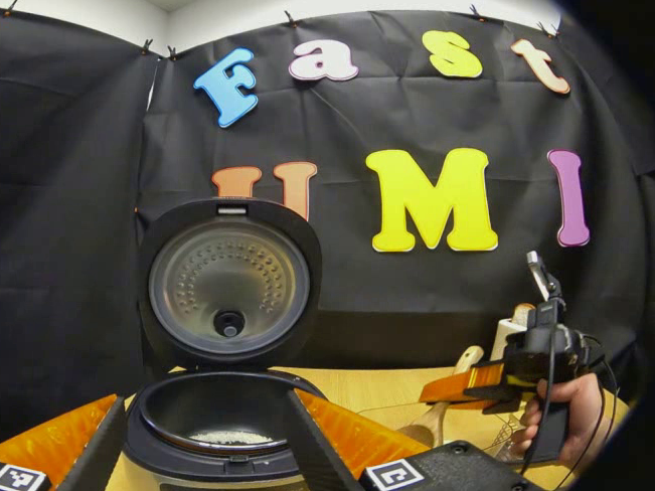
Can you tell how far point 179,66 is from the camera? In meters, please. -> Maybe 1.051 meters.
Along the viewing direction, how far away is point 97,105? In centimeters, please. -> 79.7 centimeters or so.
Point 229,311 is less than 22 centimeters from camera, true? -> No
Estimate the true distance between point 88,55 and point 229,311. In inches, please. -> Approximately 46.1 inches.
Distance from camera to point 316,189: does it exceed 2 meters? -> No
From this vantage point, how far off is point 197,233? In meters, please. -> Close to 0.335 meters.
